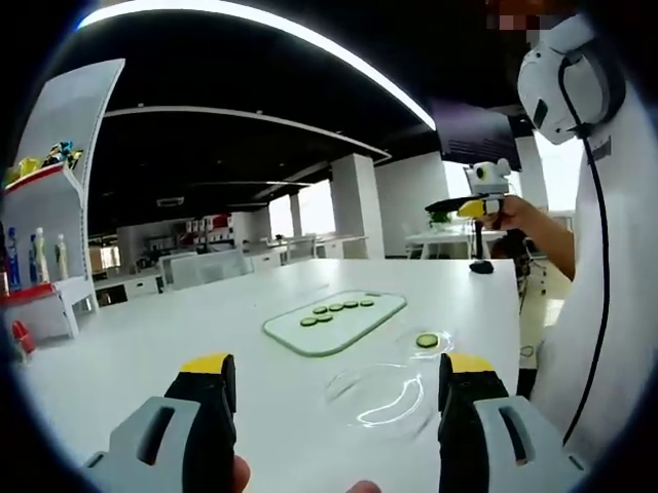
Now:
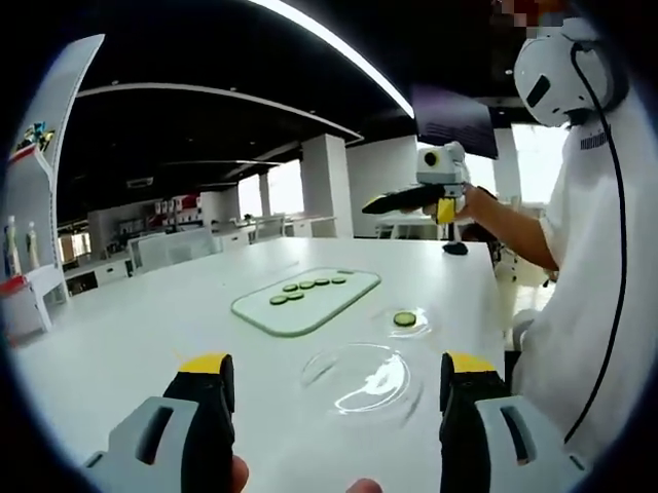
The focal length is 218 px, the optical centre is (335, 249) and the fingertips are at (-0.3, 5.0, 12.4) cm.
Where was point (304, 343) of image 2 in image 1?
[331, 362]
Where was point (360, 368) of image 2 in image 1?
[382, 386]
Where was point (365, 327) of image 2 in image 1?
[389, 348]
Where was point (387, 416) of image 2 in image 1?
[402, 430]
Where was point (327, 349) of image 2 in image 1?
[351, 368]
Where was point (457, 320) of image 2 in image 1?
[479, 340]
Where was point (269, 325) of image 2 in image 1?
[299, 345]
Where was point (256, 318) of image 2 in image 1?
[287, 339]
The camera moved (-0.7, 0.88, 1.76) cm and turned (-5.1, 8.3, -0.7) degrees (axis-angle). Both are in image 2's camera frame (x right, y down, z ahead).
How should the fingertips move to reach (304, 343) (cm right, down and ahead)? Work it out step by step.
Same point in image 1: (331, 362)
Lens distortion: small
Corrected for the turn = (331, 362) rotated by (5.1, -8.3, 0.7) degrees = (299, 339)
Disparity in x = 299 − 304 = -5 px, too small to triangulate
Estimated depth ≈ 25.8 cm
Right of the camera ≈ -3.9 cm
Down from the camera ≈ 12.0 cm
Offset = (right, down, depth) − fingertips = (-3.9, 12.0, 25.8) − (-0.3, 5.0, 12.4) = (-3.6, 7.0, 13.4) cm
Is that point where the fingertips would close? no
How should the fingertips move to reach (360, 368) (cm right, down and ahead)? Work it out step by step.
Same point in image 1: (382, 386)
Lens distortion: too large to triangulate
Estimated depth ≈ 20.3 cm
Right of the camera ≈ 2.6 cm
Down from the camera ≈ 12.5 cm
Offset = (right, down, depth) − fingertips = (2.6, 12.5, 20.3) − (-0.3, 5.0, 12.4) = (2.9, 7.5, 7.9) cm
Is that point where the fingertips would close? no
